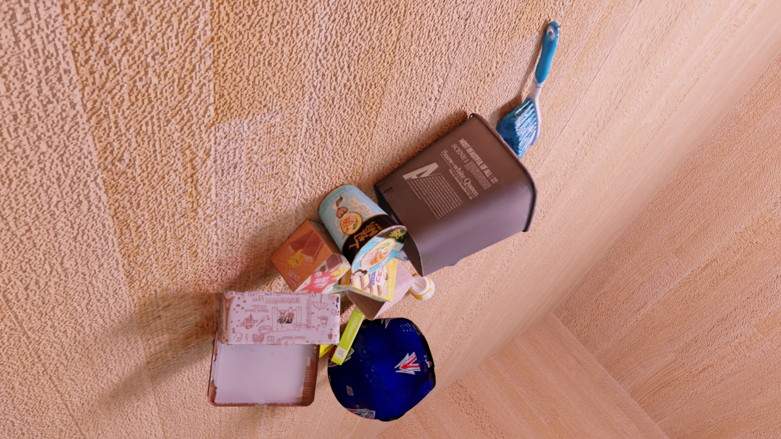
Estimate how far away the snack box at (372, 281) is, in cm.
106.9
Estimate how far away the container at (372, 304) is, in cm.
119.9
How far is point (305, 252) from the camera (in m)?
0.890
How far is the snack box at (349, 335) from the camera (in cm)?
125.3
